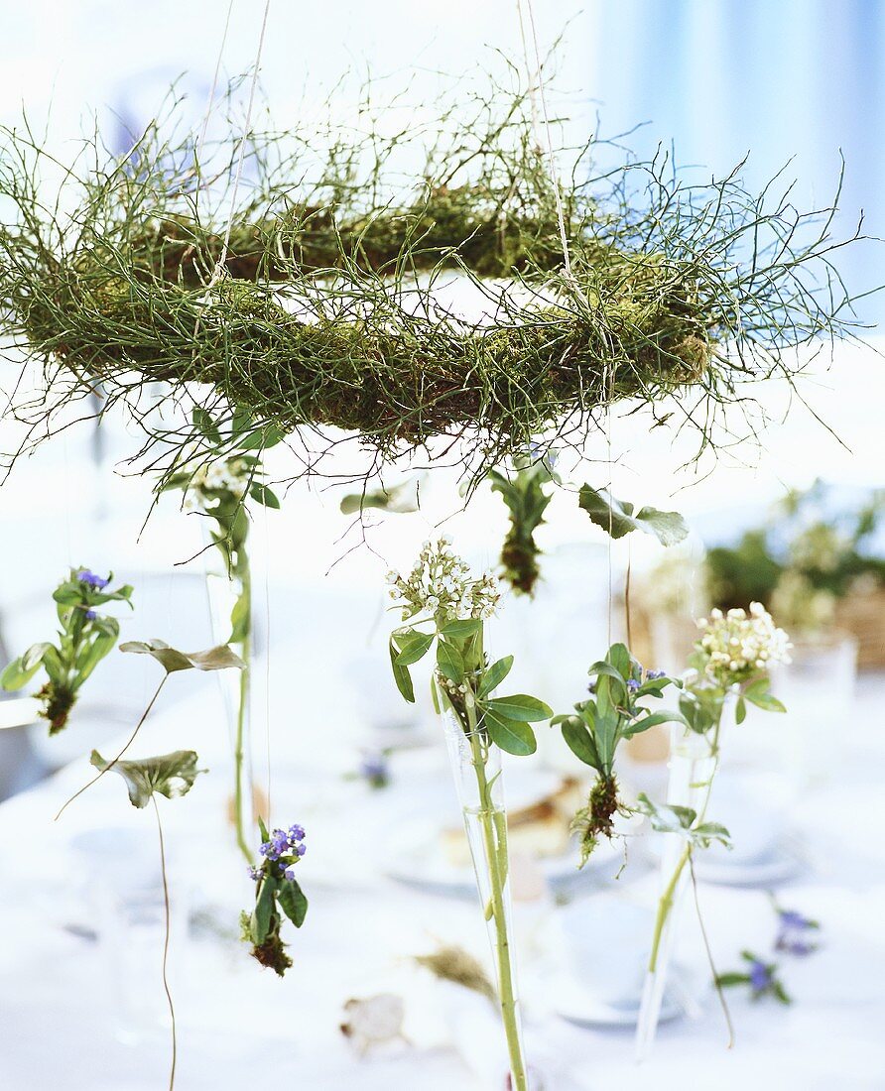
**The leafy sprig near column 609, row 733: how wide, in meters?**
0.071

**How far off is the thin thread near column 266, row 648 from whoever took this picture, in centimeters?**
87.4

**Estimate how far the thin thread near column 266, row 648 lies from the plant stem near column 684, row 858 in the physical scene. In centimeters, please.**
28.3

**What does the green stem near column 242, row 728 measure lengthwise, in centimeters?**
19.7

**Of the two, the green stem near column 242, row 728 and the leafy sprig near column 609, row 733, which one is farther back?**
green stem

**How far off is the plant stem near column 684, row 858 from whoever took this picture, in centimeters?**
89.3

